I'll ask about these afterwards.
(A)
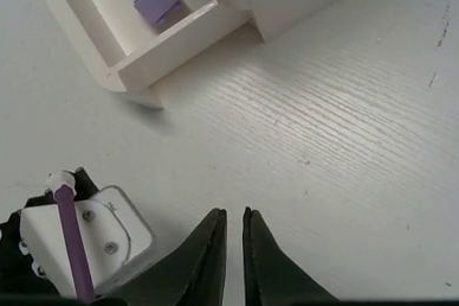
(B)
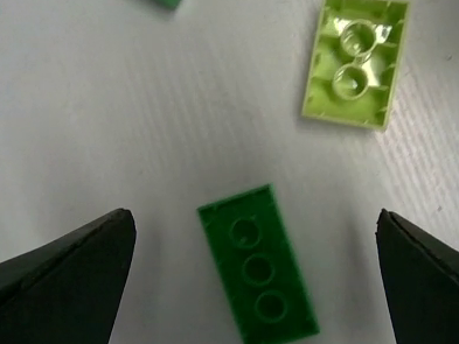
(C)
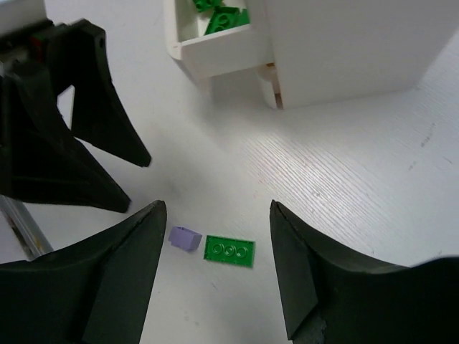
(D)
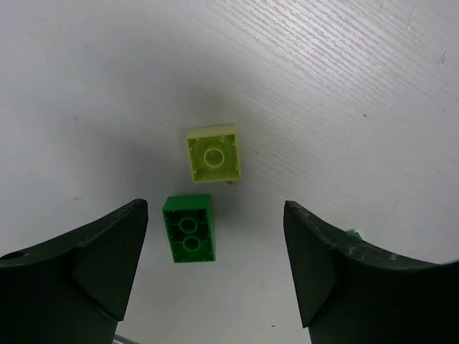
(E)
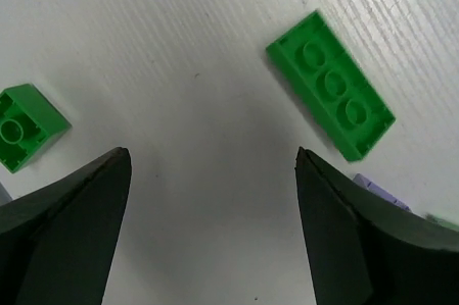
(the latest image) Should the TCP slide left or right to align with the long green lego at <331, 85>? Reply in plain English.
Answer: For alignment with the long green lego at <331, 85>, the direction of travel is right.
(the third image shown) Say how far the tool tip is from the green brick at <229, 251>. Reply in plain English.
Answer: From the fingertips, the distance to the green brick at <229, 251> comes to 22.8 centimeters.
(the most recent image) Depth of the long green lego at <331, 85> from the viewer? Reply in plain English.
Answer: From where the picture was taken, the long green lego at <331, 85> is about 18.3 centimeters away.
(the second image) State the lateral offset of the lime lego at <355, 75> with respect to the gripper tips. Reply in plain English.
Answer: The horizontal offset in the image from the tool tip to the lime lego at <355, 75> is 3.6 centimeters to the right.
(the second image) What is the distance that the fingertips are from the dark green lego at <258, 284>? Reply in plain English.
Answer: The gap between the jaw tips and the dark green lego at <258, 284> is about 4.6 centimeters.
